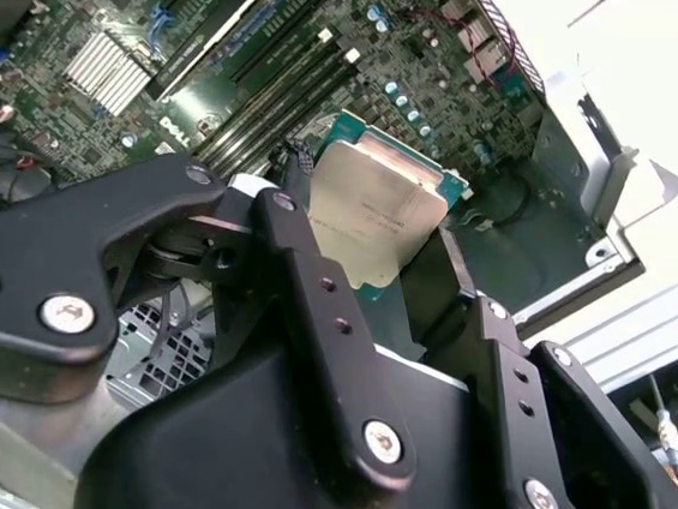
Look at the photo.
how much farther pixel <489, 101> is than pixel <151, 276> (centimetres) ... 24.0
more remote of pixel <625, 154> and pixel <421, 415> ... pixel <625, 154>
pixel <112, 145> camera depth (centimetres) ... 35.9
depth reading for pixel <438, 490> (centimetres) ... 7.1
depth to pixel <51, 4> (centimetres) ... 30.7
